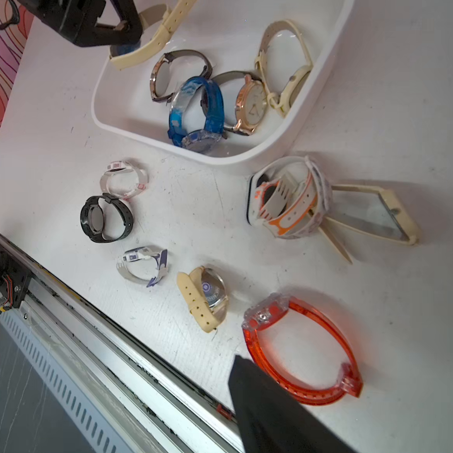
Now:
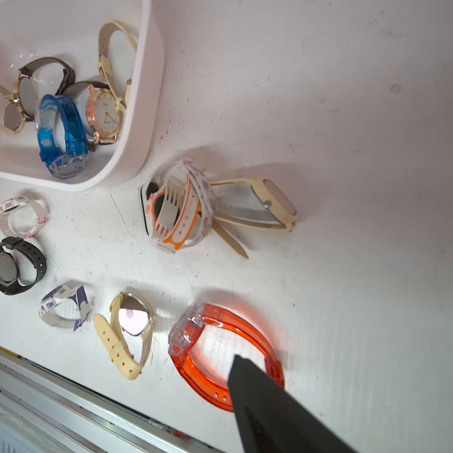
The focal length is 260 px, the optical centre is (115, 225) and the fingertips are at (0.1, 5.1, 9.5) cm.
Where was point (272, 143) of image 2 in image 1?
[411, 163]
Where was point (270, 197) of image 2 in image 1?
[399, 206]
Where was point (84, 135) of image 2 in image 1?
[222, 120]
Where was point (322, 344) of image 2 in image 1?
[413, 369]
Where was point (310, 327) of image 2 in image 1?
[405, 349]
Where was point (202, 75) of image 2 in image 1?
[347, 87]
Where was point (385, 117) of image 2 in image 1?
out of view
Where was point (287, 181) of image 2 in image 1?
[416, 202]
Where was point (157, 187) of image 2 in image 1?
[269, 179]
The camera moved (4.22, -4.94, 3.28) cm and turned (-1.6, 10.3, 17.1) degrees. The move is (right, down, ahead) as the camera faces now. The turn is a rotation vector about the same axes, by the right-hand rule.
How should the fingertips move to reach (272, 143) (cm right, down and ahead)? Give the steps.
Same point in image 1: (411, 163)
Lens distortion: small
With the camera's turn undone = (411, 163) rotated by (1.6, -10.3, -17.1) degrees = (298, 99)
Parallax in y = 99 - 143 = -44 px
Pixels from centre = 99 - 225 = -126 px
Depth = (focal length × move down - pixels from centre × move ahead) / parallax = (260 × (-4.94) - (-126) × 3.28) / (-44) = (-1284.4 - (-413.28)) / (-44) = -871.12 / (-44) = 19.8 cm
Right of the camera ≈ 12.0 cm
Down from the camera ≈ -5.8 cm
Offset = (right, down, depth) - fingertips = (12.0, -5.8, 19.8) - (0.1, 5.1, 9.5) = (11.9, -10.9, 10.3) cm
Would closing now pinch that exact spot? no
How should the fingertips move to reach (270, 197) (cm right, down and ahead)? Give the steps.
Same point in image 1: (399, 206)
Lens distortion: small
With the camera's turn undone = (399, 206) rotated by (1.6, -10.3, -17.1) degrees = (299, 138)
Parallax in y = 138 - 197 = -59 px
Pixels from centre = 138 - 225 = -87 px
Depth = (focal length × move down - pixels from centre × move ahead) / parallax = (260 × (-4.94) - (-87) × 3.28) / (-59) = (-1284.4 - (-285.36)) / (-59) = -999.04 / (-59) = 16.9 cm
Right of the camera = (x - centre x) × depth / focal length = (270 - 115) × 16.9 / 260 = 10.1 cm
Down from the camera = (y - centre y) × depth / focal length = (197 - 225) × 16.9 / 260 = -1.8 cm
Offset = (right, down, depth) - fingertips = (10.1, -1.8, 16.9) - (0.1, 5.1, 9.5) = (10.0, -6.9, 7.4) cm
Would closing now pinch that exact spot? no
